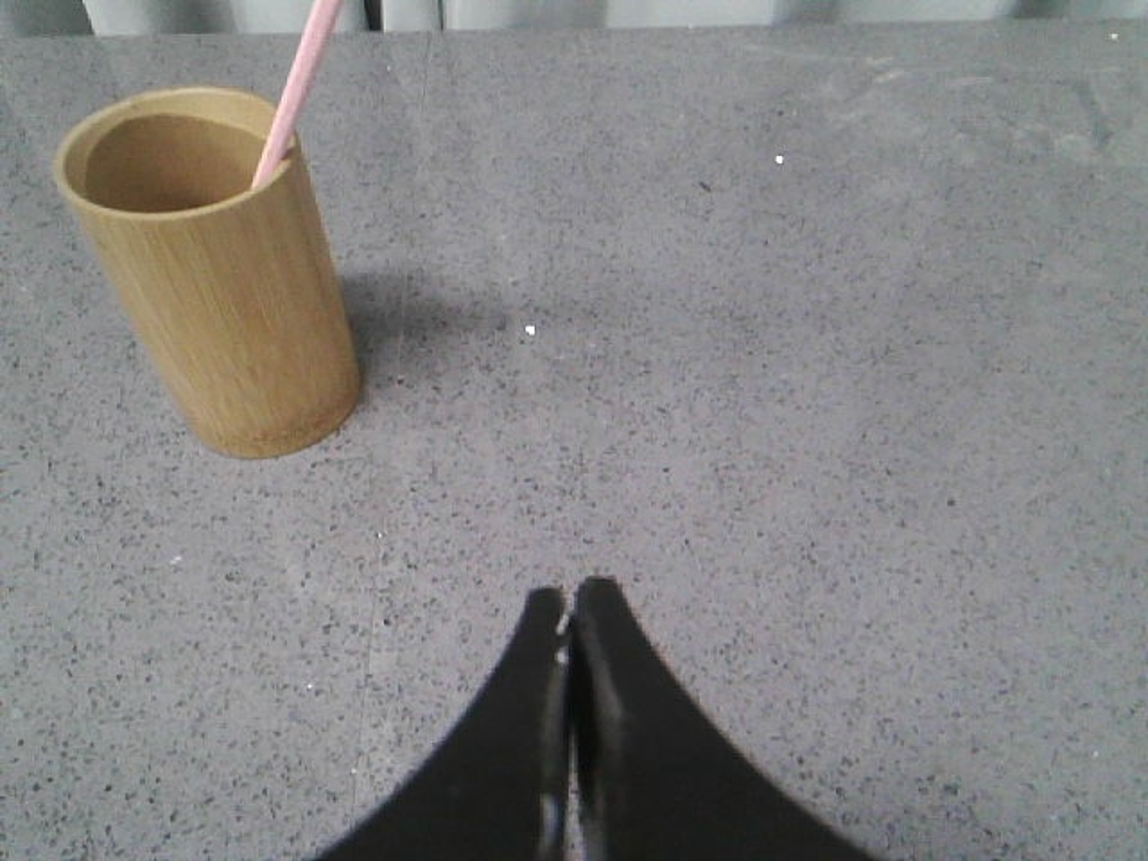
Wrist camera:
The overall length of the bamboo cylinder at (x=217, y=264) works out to 148 millimeters.
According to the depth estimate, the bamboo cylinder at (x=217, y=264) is 298 millimeters from the camera.
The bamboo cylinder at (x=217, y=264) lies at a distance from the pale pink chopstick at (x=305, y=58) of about 74 millimeters.
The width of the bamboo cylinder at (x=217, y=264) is 76 millimeters.
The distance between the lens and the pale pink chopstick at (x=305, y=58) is 275 millimeters.
